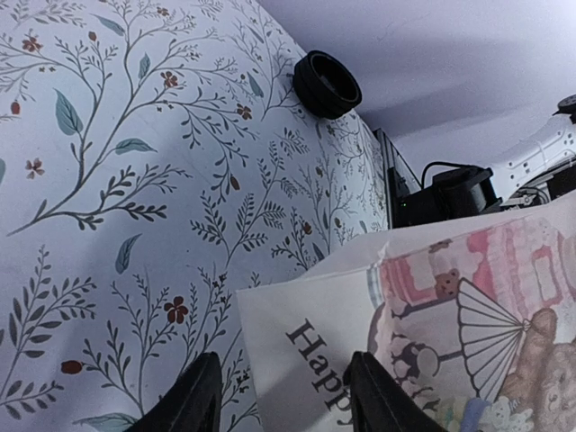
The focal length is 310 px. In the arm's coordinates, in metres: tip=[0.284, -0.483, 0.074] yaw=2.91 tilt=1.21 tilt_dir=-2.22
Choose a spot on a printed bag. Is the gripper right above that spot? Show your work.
Printed bag: pixel (432, 307)
Going straight down, the gripper lands at: (286, 366)
Error right in the image: about 0.029 m
Error up in the image: about 0.017 m
Image right, in the arm's axes = (cos(yaw), sin(yaw)) = (cos(2.91), sin(2.91)) = (-0.973, 0.230)
Image up, in the arm's axes = (-sin(yaw), cos(yaw)) = (-0.230, -0.973)
Move = error right * image right + error up * image up = 0.029 * (-0.973, 0.230) + 0.017 * (-0.230, -0.973) = (-0.032, -0.010) m
Goal = tip + move = (0.284, -0.483) + (-0.032, -0.010) = (0.252, -0.493) m
Length of the move = sqrt((-0.032)^2 + (-0.010)^2) = 0.034 m
Lined up (within 0.02 m)? 0.034 >= 0.02, so no
